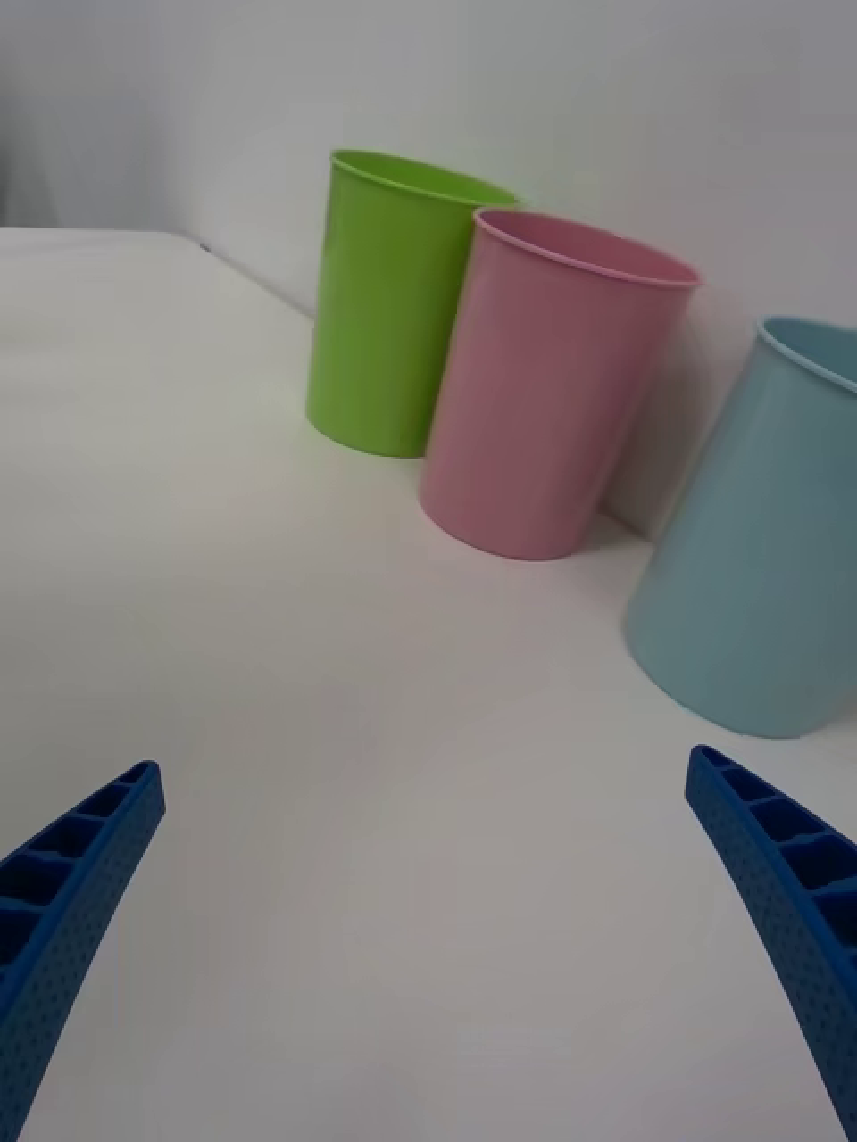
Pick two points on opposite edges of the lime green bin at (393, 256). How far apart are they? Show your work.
Actual size ≈ 26.2 cm
Opposite edges: (330, 436), (429, 165)
Apparent size = sqrt((429 - 330)^2 + (436 - 165)^2) = 289 px
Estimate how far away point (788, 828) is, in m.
0.12
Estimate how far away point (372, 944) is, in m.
0.30
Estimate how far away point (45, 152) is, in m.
1.22
